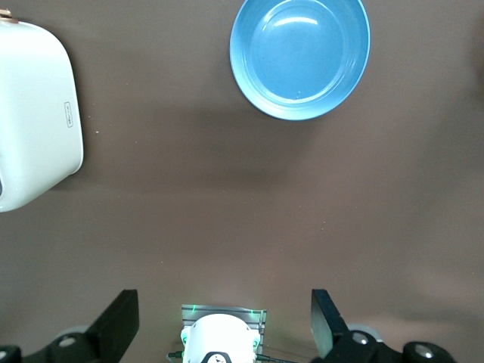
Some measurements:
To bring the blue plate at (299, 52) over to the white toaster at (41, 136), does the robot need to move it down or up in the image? Down
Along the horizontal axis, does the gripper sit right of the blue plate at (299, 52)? Nope
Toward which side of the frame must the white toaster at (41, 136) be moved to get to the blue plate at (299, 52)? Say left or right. Right
